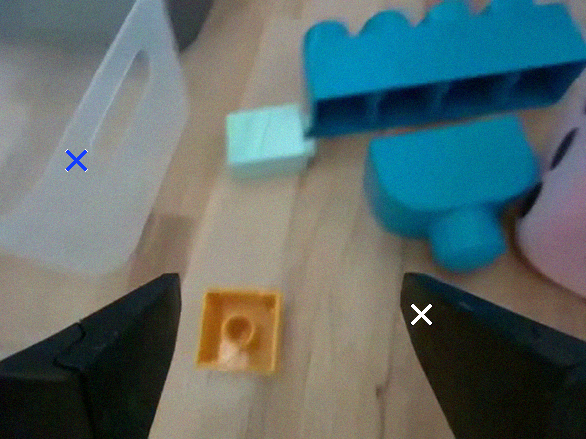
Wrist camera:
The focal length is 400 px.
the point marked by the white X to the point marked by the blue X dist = 122 millimetres.
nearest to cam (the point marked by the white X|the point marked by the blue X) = The point marked by the white X.
